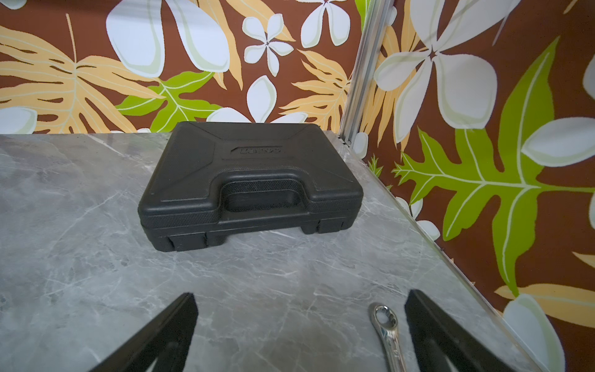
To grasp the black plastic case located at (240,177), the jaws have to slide left.
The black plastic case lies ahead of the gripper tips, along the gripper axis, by fifteen centimetres.
